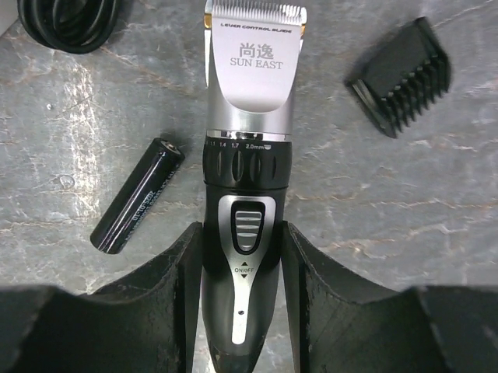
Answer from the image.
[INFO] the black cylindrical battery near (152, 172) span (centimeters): 7
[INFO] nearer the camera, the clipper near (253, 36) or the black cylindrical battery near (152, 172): clipper
